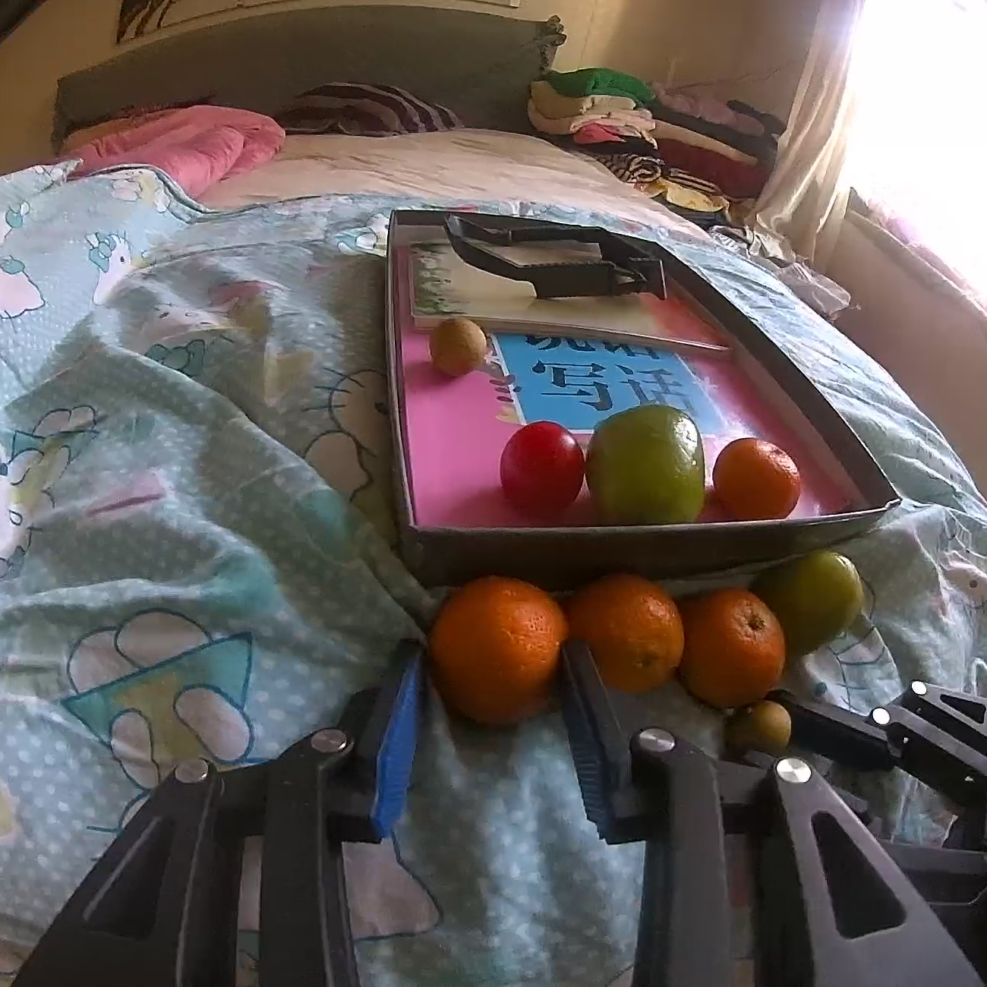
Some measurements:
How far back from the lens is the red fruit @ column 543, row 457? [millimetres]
143 millimetres

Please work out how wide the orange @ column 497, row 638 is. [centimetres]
3.3 centimetres

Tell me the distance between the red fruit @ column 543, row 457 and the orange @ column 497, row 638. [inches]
2.4 inches

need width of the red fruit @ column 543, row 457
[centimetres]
2.7 centimetres

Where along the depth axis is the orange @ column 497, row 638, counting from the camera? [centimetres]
10.9 centimetres

